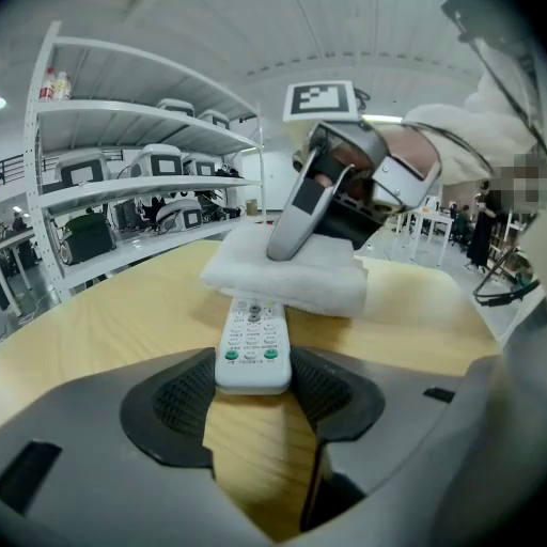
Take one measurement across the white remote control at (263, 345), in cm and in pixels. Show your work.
Physical size ≈ 4.5 cm
Edge pixels: (219, 345), (290, 345)
Size in the image = 290 − 219 = 71 px
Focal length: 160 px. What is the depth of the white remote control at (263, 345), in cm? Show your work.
Distance = focal length × physical size ÷ size in the image = 160 × 4.5 ÷ 71 = 10.1 cm
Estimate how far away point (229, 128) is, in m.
1.220
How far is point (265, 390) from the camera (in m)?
0.077
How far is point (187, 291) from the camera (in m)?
0.215
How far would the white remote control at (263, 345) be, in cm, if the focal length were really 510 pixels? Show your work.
Distance = focal length × physical size ÷ size in the image = 510 × 4.5 ÷ 71 = 32.3 cm
